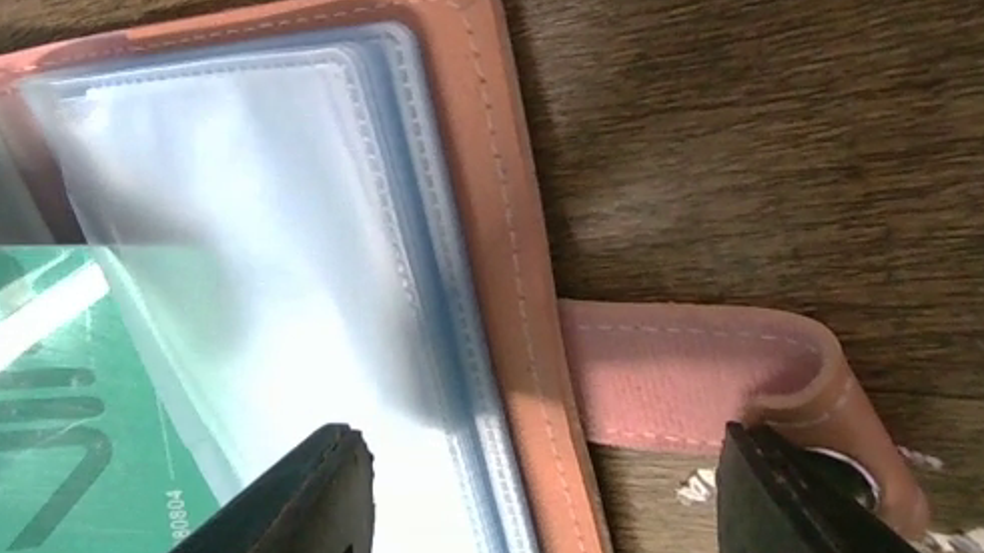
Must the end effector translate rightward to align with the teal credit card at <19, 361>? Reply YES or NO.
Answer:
NO
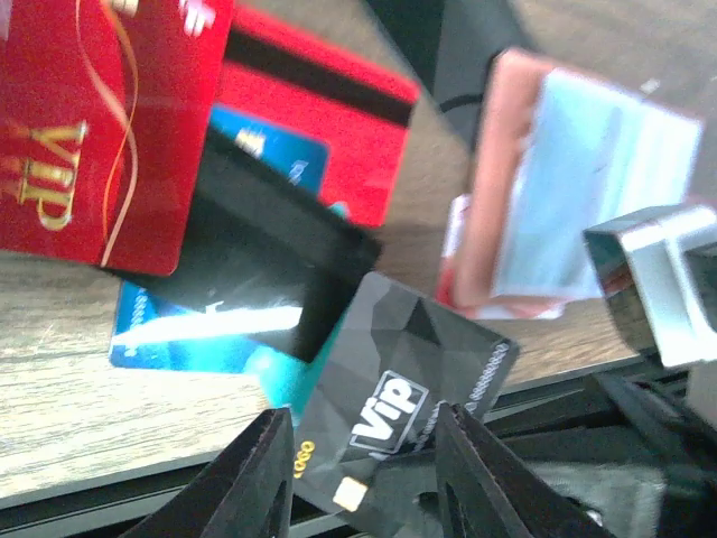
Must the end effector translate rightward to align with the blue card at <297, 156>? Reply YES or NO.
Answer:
NO
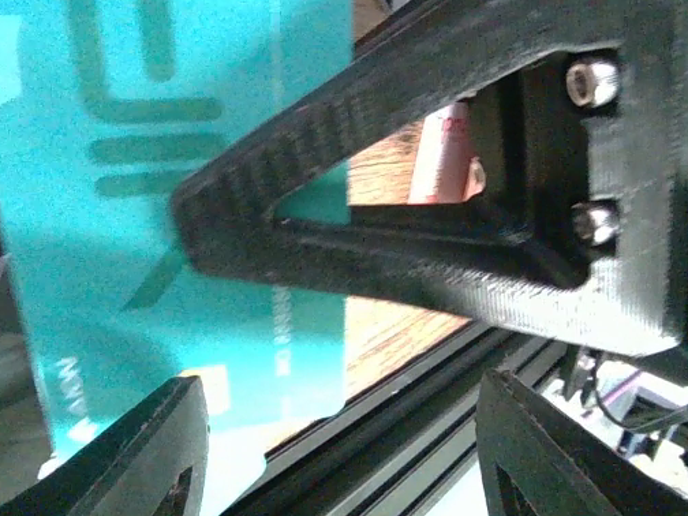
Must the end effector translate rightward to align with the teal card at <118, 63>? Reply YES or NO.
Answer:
NO
